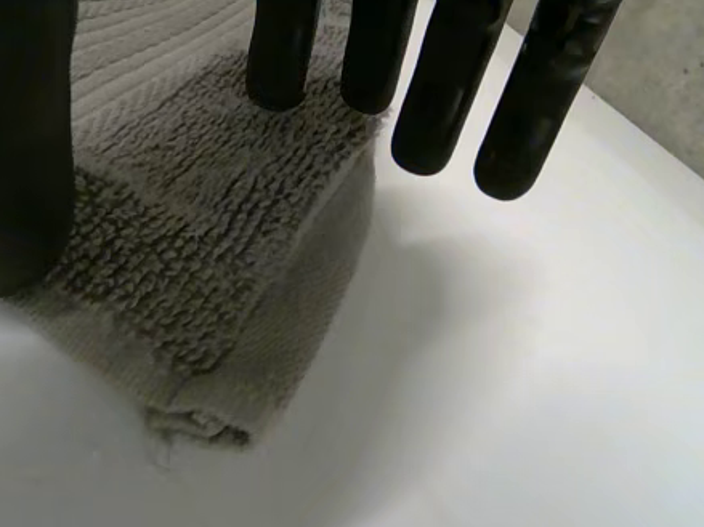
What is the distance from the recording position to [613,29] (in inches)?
21.91

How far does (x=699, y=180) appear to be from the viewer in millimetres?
520

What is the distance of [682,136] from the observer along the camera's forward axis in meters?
0.539

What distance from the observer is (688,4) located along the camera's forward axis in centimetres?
52.0

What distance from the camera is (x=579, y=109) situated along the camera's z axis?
0.503m
